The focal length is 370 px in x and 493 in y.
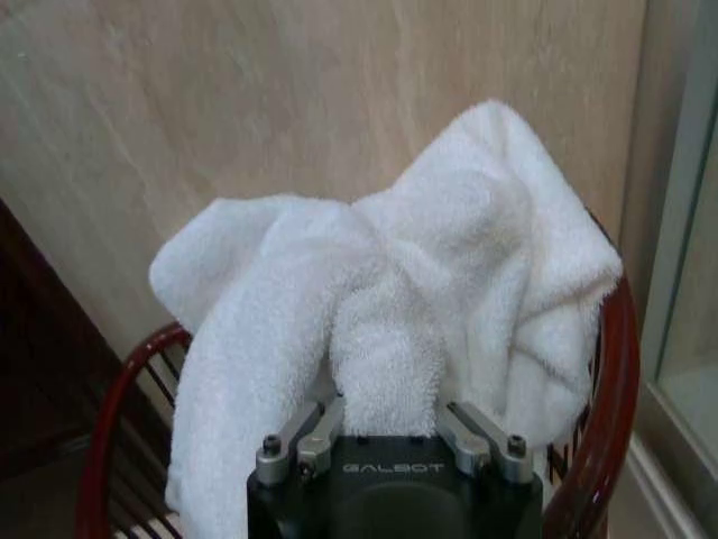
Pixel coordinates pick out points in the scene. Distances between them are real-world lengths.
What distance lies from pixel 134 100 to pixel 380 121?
19.0 cm

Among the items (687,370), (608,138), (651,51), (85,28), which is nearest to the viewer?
(85,28)

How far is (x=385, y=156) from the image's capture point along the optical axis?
1.016 ft

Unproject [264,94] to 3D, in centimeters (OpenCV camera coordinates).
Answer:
(-7.6, -10.5, 27.9)

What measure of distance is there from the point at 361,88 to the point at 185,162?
0.495 ft

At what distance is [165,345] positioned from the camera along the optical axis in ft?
1.15

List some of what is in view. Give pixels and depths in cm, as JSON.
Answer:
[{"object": "towel", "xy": [387, 281], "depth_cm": 18.7}]

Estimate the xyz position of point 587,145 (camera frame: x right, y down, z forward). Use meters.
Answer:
(0.201, -0.088, 0.321)

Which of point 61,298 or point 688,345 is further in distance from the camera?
point 688,345

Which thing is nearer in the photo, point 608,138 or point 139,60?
point 139,60

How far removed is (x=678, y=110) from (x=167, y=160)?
401mm

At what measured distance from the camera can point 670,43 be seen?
26.3 cm

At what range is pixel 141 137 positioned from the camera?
0.28 meters

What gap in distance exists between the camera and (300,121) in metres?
0.29

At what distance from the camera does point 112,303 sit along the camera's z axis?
34.5 cm

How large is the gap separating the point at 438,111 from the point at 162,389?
33.7 centimetres

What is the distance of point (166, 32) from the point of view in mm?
254

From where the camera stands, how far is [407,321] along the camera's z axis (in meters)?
0.18
